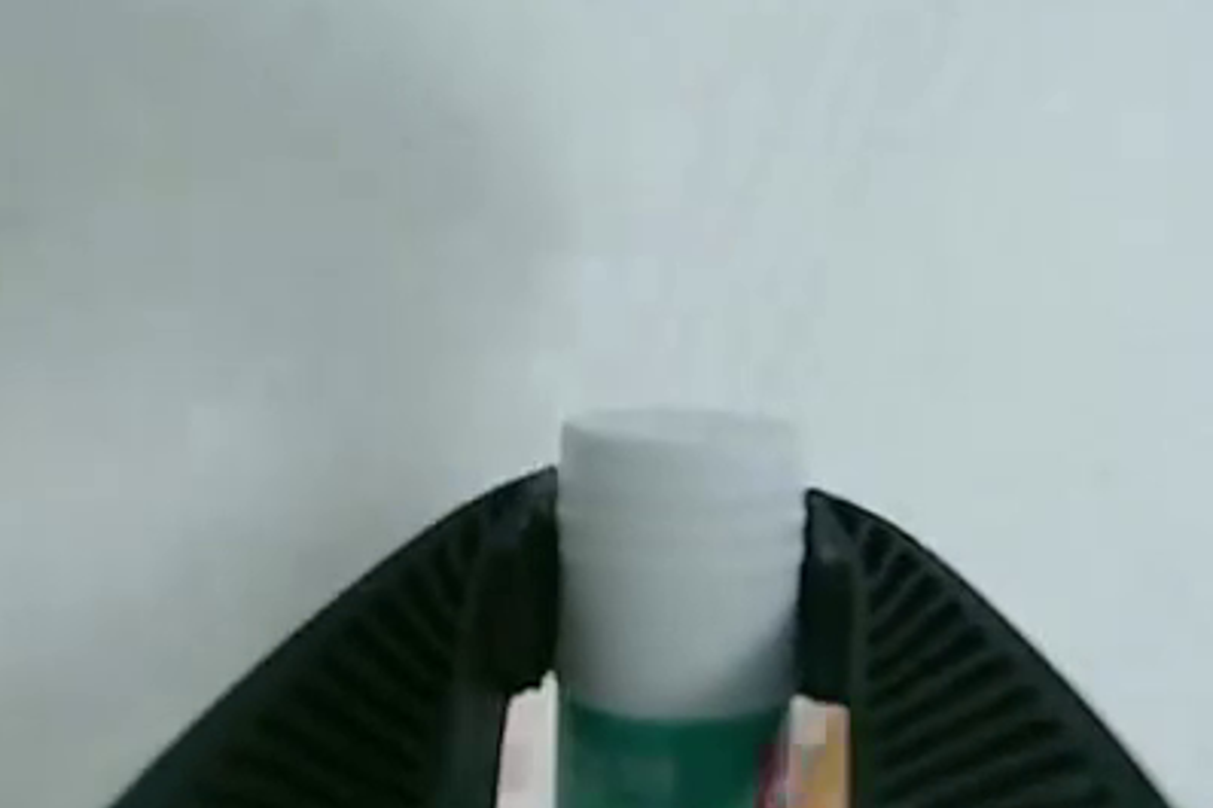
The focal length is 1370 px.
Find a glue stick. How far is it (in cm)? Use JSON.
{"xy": [675, 501], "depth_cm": 12.1}
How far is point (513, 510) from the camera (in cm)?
12.8
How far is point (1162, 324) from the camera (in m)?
0.200
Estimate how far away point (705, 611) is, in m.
0.121
